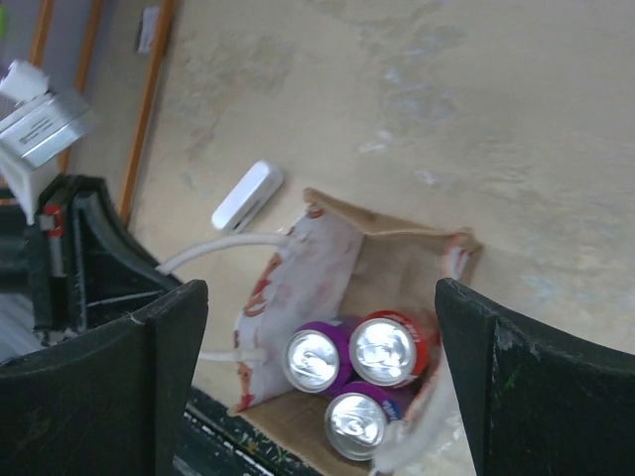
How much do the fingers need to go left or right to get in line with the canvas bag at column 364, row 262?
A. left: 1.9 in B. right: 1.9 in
B. right: 1.9 in
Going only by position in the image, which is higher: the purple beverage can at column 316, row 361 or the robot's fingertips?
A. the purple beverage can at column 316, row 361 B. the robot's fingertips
B. the robot's fingertips
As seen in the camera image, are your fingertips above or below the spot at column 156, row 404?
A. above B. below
A. above
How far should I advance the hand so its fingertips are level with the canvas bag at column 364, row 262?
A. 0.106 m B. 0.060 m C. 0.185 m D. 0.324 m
C. 0.185 m
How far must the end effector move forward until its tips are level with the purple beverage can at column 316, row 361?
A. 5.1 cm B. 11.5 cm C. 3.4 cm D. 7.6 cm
A. 5.1 cm
